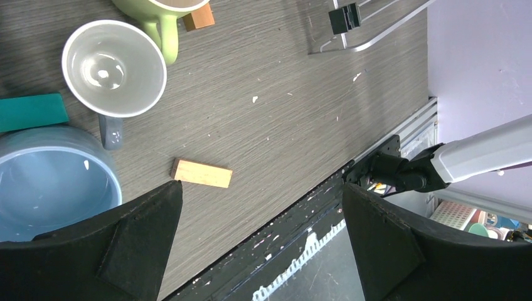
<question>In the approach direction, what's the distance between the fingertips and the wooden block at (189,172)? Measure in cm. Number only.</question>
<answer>10.8</answer>
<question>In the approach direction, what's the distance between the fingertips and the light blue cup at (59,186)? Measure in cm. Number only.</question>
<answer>5.6</answer>
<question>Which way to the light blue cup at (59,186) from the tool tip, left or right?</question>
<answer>left</answer>
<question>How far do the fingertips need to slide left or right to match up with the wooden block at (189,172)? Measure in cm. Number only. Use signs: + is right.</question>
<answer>-8.9</answer>
